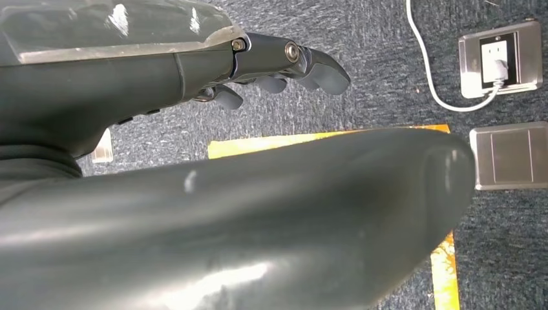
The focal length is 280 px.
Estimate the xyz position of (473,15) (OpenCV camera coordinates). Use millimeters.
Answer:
(359, -258, 500)

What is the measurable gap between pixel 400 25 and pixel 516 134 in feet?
0.95

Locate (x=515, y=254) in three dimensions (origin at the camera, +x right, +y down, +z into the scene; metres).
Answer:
(0.447, 0.180, 0.513)

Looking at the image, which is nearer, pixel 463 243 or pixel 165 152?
pixel 463 243

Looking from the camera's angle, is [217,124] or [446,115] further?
[217,124]

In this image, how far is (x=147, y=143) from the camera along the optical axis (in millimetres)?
839

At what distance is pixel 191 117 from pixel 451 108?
2.017 feet

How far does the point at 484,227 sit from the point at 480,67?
0.985 feet

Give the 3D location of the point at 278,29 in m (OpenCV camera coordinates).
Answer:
(0.006, -0.297, 0.641)

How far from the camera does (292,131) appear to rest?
65.9cm

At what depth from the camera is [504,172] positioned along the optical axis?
497 mm

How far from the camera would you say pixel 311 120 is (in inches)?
25.08

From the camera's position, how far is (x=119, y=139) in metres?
0.88

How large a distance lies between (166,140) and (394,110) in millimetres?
613

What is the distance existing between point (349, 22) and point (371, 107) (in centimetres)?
18.3

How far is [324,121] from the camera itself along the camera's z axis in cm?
62.6

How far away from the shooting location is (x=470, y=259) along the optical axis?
1.781 feet

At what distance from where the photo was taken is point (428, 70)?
0.54 m

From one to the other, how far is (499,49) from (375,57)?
0.683 feet

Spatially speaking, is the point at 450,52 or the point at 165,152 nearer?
the point at 450,52

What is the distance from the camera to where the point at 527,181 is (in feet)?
1.60
